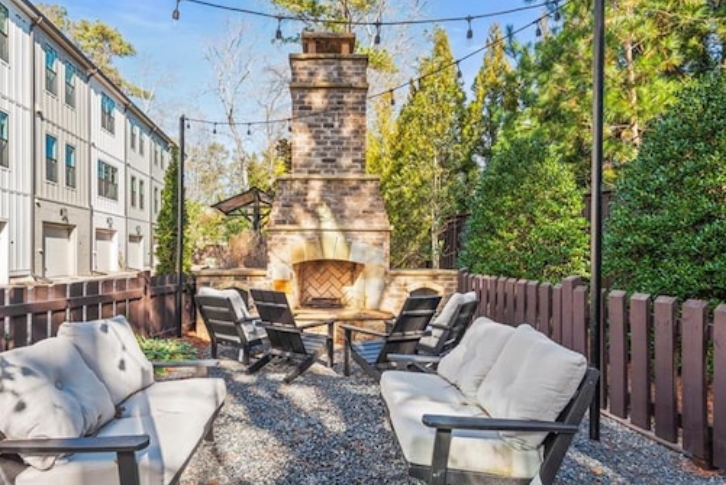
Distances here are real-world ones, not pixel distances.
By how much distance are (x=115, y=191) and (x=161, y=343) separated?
16010mm

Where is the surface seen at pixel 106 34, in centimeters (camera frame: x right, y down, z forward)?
(-1209, -980, 2394)

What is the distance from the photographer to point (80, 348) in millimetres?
2640

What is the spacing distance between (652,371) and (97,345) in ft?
12.1

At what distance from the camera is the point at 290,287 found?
759 cm

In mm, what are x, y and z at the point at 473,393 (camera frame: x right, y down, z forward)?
(607, 839, 2863)

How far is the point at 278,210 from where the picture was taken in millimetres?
7630

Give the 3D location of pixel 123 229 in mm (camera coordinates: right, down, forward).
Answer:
(-9674, -526, 20270)

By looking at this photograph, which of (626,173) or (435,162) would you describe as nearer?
(626,173)

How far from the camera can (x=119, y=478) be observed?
1.84m

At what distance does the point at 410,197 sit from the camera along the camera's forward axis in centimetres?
1301

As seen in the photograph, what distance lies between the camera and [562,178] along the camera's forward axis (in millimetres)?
6447

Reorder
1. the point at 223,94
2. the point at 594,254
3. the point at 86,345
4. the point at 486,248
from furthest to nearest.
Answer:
the point at 223,94
the point at 486,248
the point at 594,254
the point at 86,345

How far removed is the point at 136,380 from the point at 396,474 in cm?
160

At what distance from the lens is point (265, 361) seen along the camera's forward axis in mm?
5061

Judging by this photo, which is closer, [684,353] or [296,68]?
[684,353]

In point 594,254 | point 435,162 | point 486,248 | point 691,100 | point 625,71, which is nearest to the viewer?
point 594,254

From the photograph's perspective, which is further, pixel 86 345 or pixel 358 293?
pixel 358 293

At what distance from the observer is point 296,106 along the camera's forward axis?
7727 mm

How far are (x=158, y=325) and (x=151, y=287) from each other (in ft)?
1.82

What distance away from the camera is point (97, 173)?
59.1 ft

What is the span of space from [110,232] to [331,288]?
14255 mm

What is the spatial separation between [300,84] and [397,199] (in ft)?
19.6
